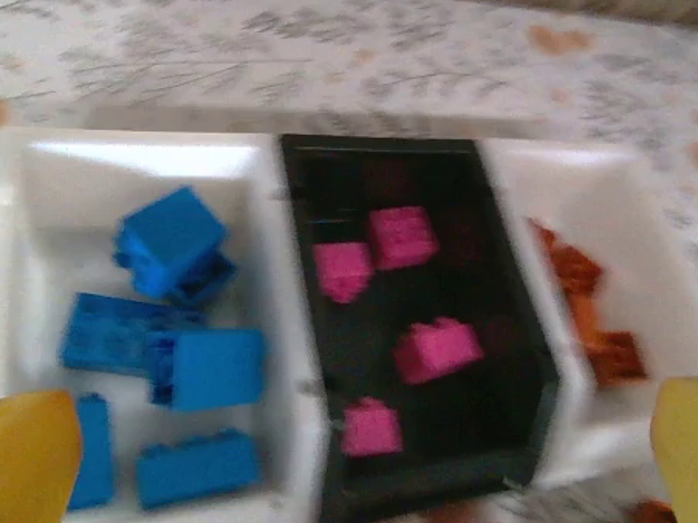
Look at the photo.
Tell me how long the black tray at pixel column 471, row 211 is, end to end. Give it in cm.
18.0 cm
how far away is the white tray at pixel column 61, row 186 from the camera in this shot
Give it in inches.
11.3 in
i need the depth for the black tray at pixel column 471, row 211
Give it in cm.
33.4 cm
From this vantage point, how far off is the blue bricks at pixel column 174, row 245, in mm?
275 mm
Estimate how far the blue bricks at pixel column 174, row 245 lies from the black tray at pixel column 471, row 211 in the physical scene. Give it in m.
0.159 m
